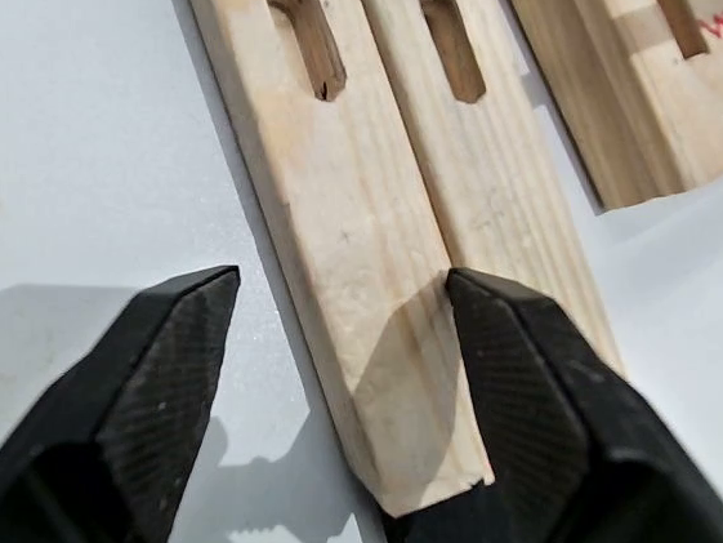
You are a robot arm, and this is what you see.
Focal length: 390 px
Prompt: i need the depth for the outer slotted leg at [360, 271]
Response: Roughly 0.097 m

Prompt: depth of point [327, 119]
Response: Roughly 0.100 m

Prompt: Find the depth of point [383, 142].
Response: Roughly 0.104 m

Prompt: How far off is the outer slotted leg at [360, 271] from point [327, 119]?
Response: Roughly 0.040 m

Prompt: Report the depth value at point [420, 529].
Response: Roughly 0.105 m

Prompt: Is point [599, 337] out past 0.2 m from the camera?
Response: No

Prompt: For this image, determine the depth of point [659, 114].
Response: Roughly 0.123 m

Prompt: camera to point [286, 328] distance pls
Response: Roughly 0.112 m

